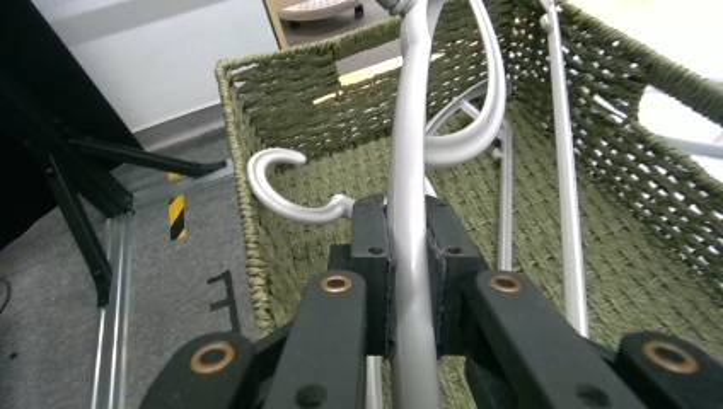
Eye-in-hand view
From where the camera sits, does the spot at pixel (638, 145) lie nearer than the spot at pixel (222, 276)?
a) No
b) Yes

b)

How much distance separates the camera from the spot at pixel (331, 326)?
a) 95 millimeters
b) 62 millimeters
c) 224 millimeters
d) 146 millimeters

b)

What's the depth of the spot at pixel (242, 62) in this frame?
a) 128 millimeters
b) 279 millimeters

b)

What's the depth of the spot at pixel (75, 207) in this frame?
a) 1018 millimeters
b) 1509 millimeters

a)

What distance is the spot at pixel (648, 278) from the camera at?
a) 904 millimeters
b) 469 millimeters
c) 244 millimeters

c)

